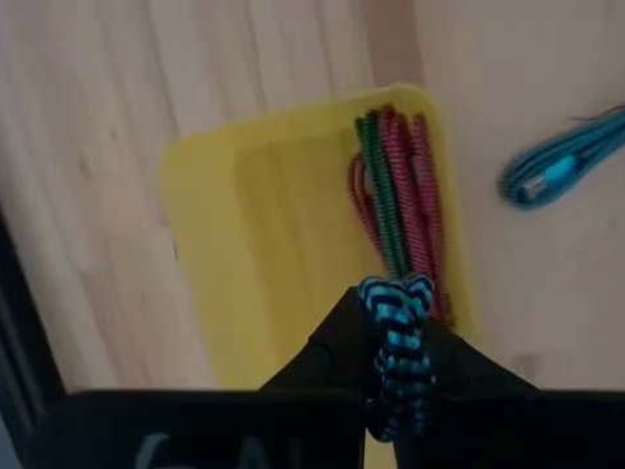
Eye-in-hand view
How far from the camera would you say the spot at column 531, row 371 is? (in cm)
It's about 25 centimeters away.
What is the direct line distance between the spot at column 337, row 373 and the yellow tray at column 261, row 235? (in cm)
Approximately 20 centimeters.
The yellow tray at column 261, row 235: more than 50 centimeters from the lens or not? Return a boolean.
False
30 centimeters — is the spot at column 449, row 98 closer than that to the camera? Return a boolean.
True
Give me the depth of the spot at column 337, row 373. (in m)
I'd say 0.06 meters.
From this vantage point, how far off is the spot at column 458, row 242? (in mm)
Around 240 millimeters.
